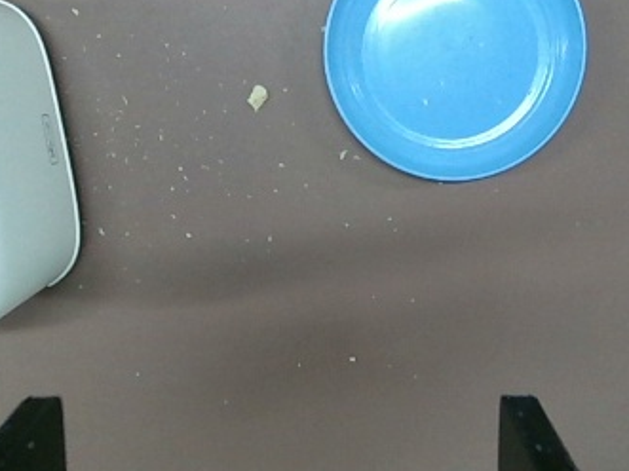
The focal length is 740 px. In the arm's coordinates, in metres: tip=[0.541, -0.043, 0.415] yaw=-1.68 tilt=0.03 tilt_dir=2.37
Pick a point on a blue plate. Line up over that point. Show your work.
Blue plate: at (453, 29)
Where the gripper would land: (328, 152)
Error right in the image ≈ 0.099 m
Error up in the image ≈ 0.094 m
Image right, in the arm's axes = (cos(yaw), sin(yaw)) = (cos(-1.68), sin(-1.68)) = (-0.109, -0.994)
Image up, in the arm's axes = (-sin(yaw), cos(yaw)) = (0.994, -0.109)
Move = error right * image right + error up * image up = 0.099 * (-0.109, -0.994) + 0.094 * (0.994, -0.109) = (0.083, -0.109) m
Goal = tip + move = (0.541, -0.043) + (0.083, -0.109) = (0.624, -0.152) m
Distance to move = sqrt(0.083^2 + (-0.109)^2) = 0.137 m
Already lined up (within 0.02 m)? 0.137 >= 0.02, so no
